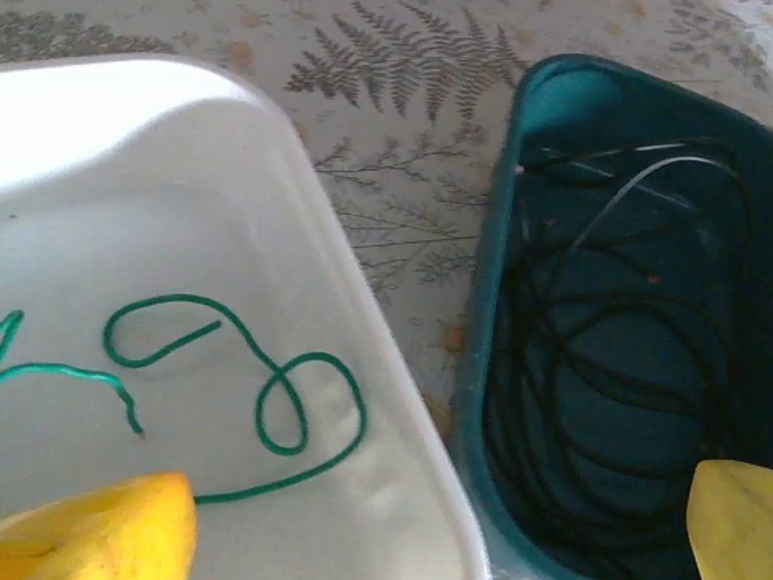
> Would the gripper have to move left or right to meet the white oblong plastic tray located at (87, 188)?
left
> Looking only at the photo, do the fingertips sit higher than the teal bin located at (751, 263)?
no
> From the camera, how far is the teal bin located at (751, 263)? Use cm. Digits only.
32
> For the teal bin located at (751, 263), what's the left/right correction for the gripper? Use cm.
17 to the right
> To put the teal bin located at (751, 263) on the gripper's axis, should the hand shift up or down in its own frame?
down
